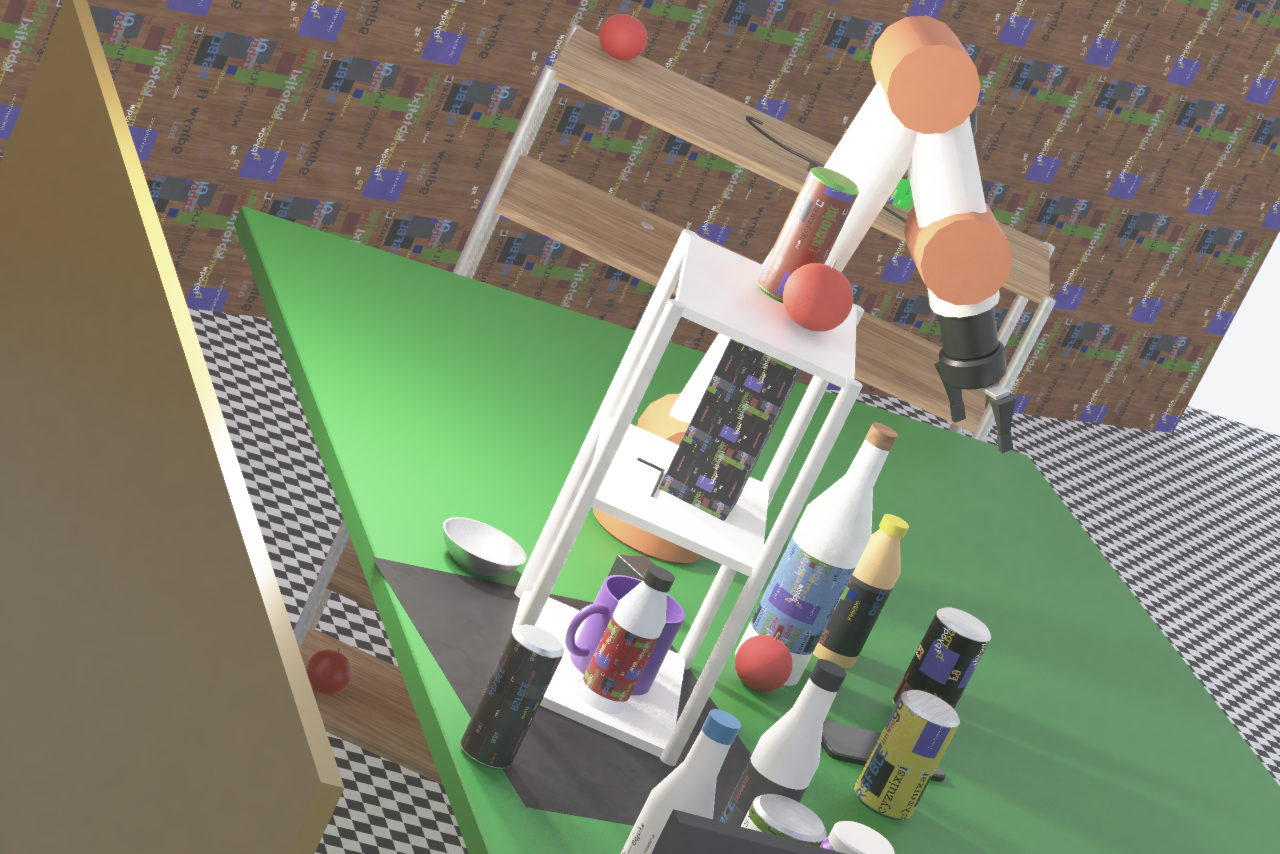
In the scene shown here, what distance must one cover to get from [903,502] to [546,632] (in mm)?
1284

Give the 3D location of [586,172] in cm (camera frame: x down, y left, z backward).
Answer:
(-51.0, 10.7, -700.9)

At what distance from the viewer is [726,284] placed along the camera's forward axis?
11.325 ft

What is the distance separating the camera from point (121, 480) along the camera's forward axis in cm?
343.9

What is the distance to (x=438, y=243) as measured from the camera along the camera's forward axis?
687.4cm

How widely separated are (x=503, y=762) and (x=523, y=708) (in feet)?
0.20

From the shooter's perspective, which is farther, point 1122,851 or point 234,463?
point 1122,851

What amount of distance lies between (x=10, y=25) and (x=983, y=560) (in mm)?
2356

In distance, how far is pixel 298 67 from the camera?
6434mm

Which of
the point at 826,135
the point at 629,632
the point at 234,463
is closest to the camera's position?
the point at 234,463

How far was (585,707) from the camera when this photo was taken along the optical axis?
3.49m

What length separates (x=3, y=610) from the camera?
12.198ft

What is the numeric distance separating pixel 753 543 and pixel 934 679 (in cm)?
44.1

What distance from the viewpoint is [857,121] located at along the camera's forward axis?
3.84 meters

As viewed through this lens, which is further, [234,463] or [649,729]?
[649,729]

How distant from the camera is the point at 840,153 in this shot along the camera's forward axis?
12.607 feet

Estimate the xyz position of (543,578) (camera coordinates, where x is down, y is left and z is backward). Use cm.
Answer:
(14.8, 9.4, -342.1)
